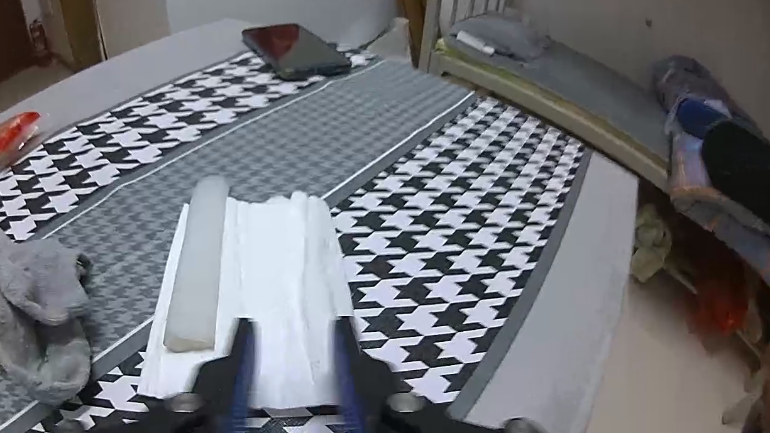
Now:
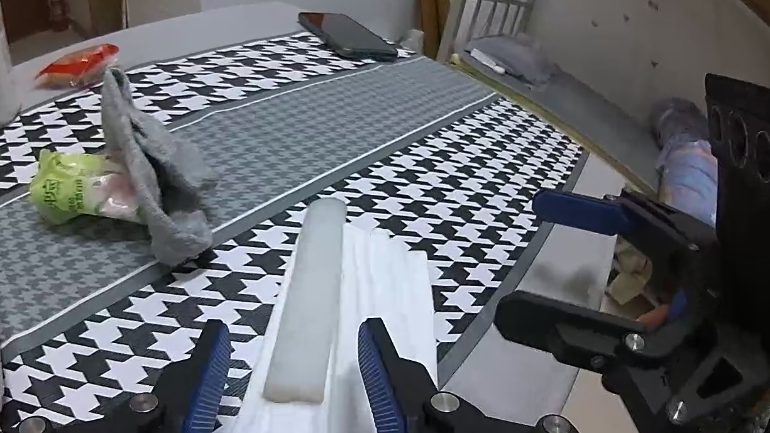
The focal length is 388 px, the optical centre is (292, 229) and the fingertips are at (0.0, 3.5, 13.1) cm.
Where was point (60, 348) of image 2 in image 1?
out of view
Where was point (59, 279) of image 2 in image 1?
out of view
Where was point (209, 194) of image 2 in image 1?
[99, 308]
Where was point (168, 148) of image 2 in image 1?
[20, 286]
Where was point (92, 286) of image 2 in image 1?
out of view
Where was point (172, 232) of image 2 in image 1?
[33, 385]
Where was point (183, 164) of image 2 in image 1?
[52, 287]
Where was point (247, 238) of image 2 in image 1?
[133, 364]
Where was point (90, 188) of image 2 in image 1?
out of view
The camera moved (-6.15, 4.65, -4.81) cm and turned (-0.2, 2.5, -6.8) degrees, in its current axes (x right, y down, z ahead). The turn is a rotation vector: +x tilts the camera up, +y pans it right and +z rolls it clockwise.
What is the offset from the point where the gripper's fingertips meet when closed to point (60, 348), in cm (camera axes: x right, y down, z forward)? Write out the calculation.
Same point in image 1: out of view, so can't triangulate
Estimated depth ≈ 14.4 cm
Right of the camera ≈ -10.3 cm
Down from the camera ≈ 5.3 cm
Offset = (right, down, depth) − fingertips = (-10.3, 5.3, 14.4) − (0.0, 3.5, 13.1) = (-10.3, 1.8, 1.3) cm
Between the fingers? no
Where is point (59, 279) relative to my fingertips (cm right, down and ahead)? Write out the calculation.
Same point in image 1: out of view, so can't triangulate
Estimated depth ≈ 16.9 cm
Right of the camera ≈ -11.8 cm
Down from the camera ≈ 2.5 cm
Offset = (right, down, depth) − fingertips = (-11.8, 2.5, 16.9) − (0.0, 3.5, 13.1) = (-11.8, -1.0, 3.8) cm
Between the fingers? no
